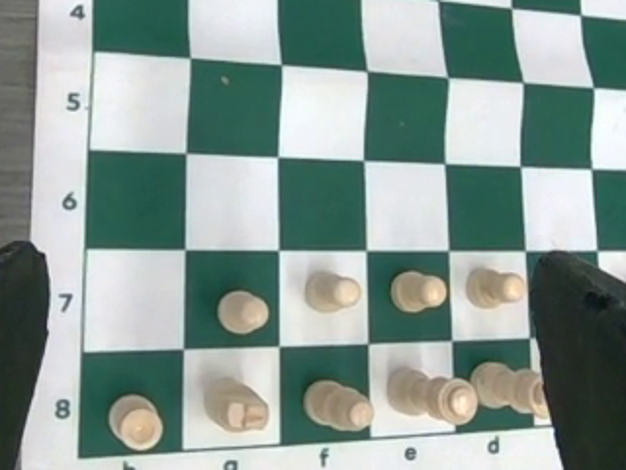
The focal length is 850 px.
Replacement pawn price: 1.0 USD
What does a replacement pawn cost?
A replacement pawn costs 1.0 USD.
Tell me if the board at <421, 116> is beyond 0.84 m from the camera.
No
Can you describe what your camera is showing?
I see cream-coloured chess pieces standing on a green and white board, with my dark gripper fingers at the left and right edges.
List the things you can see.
Chessboard, cream chess pieces, gripper fingers
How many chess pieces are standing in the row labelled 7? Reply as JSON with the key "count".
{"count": 4}
So how far is the board at <421, 116> from the surface at <298, 34> in meters? Round it. Reply in plain English.
Somewhere around 0.06 m.
